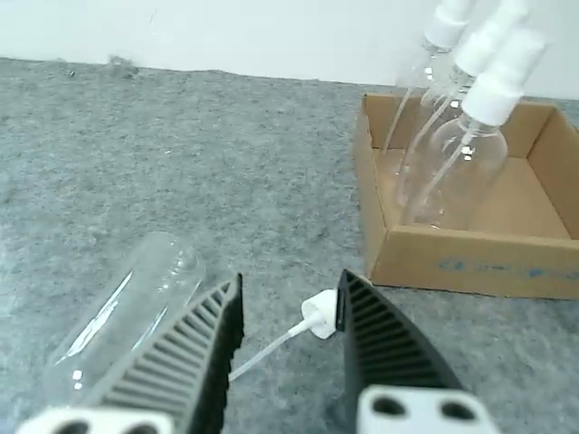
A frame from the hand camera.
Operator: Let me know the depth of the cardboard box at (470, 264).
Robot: 24.0 cm
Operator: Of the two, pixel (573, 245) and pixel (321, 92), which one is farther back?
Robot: Pixel (321, 92)
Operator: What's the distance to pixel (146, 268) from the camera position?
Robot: 25.1 cm
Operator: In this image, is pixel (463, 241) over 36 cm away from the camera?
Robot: No
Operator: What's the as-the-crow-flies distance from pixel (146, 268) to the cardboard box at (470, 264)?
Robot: 19.5 cm
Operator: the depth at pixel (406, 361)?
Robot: 8.5 cm
